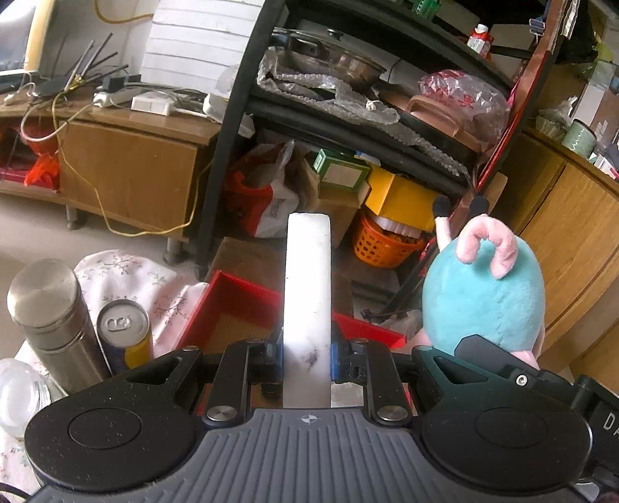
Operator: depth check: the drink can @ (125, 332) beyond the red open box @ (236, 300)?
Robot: no
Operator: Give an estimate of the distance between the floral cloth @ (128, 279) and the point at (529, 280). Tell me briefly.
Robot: Approximately 452 millimetres.
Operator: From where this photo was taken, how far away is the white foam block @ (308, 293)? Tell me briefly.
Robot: About 118 millimetres from the camera.
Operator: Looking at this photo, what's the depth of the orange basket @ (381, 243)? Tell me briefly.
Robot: 801 millimetres.
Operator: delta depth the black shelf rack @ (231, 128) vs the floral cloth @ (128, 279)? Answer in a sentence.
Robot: That's about 141 millimetres.
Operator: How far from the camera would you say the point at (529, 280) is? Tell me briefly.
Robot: Around 106 millimetres.
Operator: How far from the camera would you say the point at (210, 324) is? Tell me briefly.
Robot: Around 360 millimetres.
